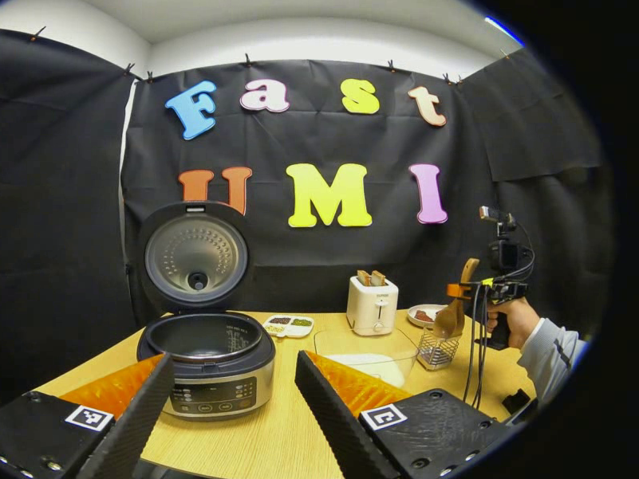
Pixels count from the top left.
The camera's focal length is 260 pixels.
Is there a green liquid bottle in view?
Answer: no
depth of the rice cooker at column 220, row 371
I need it in centimetres. Roughly is fine.
Answer: 27cm
